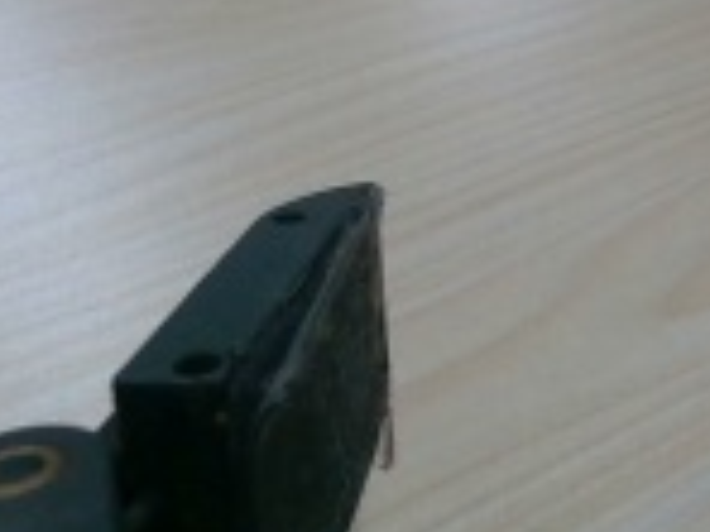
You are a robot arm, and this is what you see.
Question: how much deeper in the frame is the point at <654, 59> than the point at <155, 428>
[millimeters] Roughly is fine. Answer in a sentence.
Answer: The difference in camera distance, the point at <654, 59> minus the point at <155, 428>, is 197 mm.

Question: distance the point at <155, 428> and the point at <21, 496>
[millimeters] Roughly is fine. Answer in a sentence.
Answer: The point at <155, 428> and the point at <21, 496> sit about 8 mm from each other.

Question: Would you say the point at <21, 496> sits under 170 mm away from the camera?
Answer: yes

